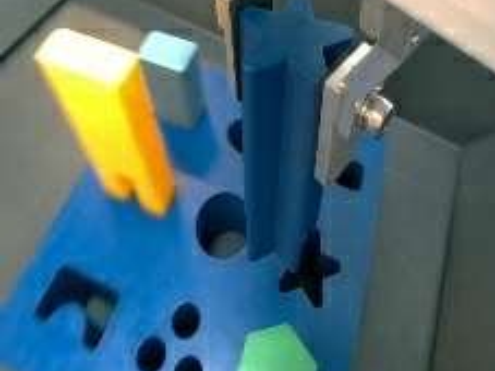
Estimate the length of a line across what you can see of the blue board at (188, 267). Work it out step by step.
True size ~ 22.6 cm
Endpoints: (60, 214), (354, 336)
Size in pixels = sqrt((354 - 60)**2 + (336 - 214)**2) = 318 px
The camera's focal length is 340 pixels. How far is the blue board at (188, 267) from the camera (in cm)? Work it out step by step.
Depth = focal length * true size / size in pixels = 340 * 22.6 / 318 = 24.2 cm
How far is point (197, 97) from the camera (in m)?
0.29
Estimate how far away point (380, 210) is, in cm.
32.2
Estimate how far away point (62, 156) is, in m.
0.34
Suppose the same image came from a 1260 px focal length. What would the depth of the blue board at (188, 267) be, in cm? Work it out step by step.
Depth = focal length * true size / size in pixels = 1260 * 22.6 / 318 = 89.5 cm
